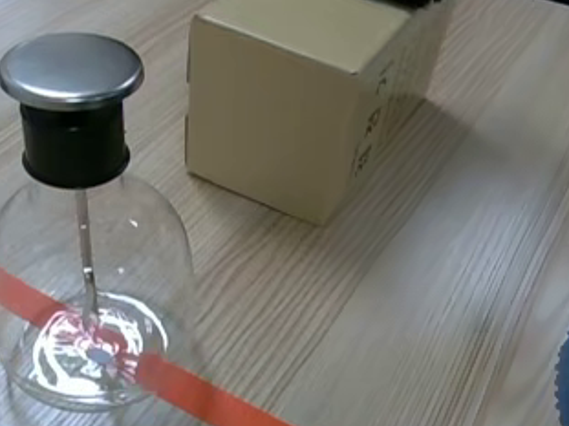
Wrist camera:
Q: Work out how far point 107,273 is from the camera's viewpoint.
A: around 28.3 cm
Q: Can you tell if the flask seen at 86,276 is more than 10 cm away from the camera? Yes or no?
A: yes
Q: If you stretched a string from the flask seen at 86,276 straight to point 174,15, how long would it be?
A: around 38.2 cm
Q: camera to point 317,242 distance pls
A: around 42.4 cm
Q: Out of point 472,8 and point 429,192, which is closer in?
A: point 429,192
Q: What's the spatial distance between point 544,293 and point 317,242?
A: around 12.9 cm
Q: Which of point 174,15 and point 410,172 is at the front, depth-wise?
A: point 410,172
Q: Is point 544,293 at less than 20 cm from the camera? Yes or no?
A: no
